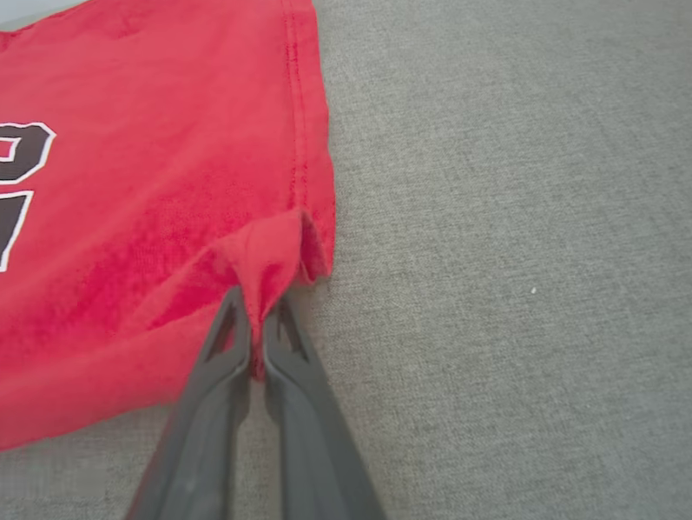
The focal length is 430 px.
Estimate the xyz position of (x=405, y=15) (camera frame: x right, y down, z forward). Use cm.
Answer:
(3.3, -14.0, 25.6)

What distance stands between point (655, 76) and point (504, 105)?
0.08 meters

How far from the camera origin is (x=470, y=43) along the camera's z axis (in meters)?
0.24

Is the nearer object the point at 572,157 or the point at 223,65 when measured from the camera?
the point at 572,157

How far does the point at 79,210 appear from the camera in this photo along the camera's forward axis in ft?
0.56

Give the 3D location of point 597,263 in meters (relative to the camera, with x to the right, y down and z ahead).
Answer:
(0.088, 0.001, 0.165)

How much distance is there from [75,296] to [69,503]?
0.241 ft

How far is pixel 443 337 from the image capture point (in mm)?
149

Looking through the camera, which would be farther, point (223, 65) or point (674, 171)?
point (223, 65)

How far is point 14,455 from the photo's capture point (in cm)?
12.3

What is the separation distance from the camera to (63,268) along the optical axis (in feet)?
0.50

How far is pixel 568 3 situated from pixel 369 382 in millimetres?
251

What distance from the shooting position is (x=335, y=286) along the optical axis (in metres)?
0.16

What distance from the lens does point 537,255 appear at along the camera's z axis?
0.546 feet

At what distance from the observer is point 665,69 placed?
0.749 feet

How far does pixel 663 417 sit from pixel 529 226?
2.94 inches

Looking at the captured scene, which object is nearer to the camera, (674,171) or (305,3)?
(674,171)

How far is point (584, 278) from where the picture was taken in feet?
0.53

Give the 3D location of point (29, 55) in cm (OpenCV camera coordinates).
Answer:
(-20.2, -13.3, 24.3)

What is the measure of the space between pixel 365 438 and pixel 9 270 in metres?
0.16

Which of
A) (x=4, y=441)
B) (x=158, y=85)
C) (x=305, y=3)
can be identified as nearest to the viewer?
(x=4, y=441)

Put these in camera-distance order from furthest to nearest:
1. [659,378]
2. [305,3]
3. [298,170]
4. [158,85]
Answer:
[305,3] > [158,85] > [298,170] > [659,378]

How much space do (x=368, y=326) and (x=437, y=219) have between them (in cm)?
5.3
